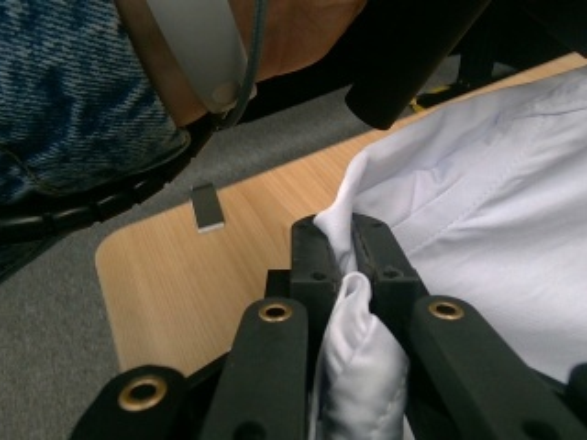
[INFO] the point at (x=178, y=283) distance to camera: 10.5 inches
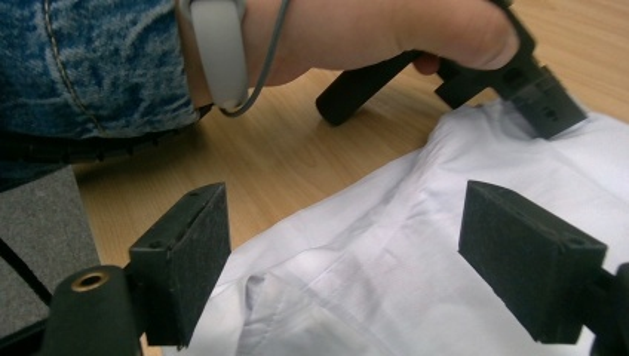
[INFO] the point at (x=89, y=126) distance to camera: 5.5 inches
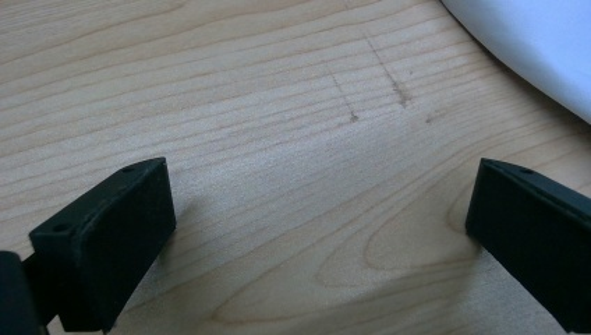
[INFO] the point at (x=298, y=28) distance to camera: 5.2 inches
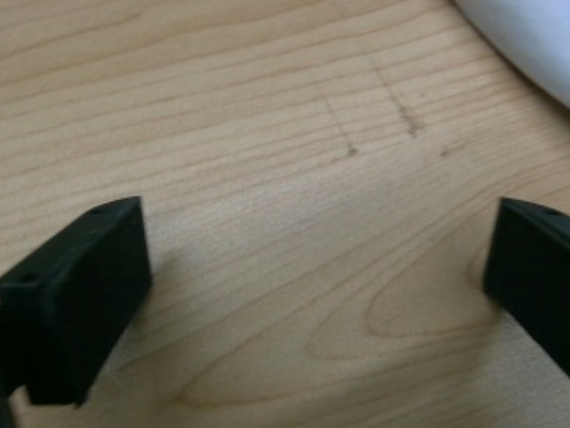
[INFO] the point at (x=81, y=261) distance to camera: 2.6 inches
